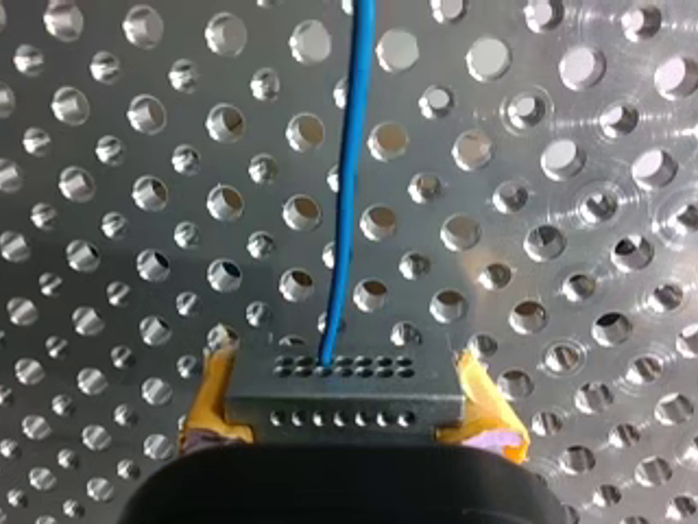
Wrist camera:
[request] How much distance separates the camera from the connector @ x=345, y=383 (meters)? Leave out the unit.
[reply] 0.113
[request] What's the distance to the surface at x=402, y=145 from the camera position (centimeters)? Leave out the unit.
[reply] 15.8
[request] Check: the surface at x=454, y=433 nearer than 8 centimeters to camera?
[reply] No.
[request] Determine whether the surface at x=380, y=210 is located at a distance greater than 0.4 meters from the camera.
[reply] No.
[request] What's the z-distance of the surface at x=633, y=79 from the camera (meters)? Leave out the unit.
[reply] 0.146
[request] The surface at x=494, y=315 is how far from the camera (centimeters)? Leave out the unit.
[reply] 16.9
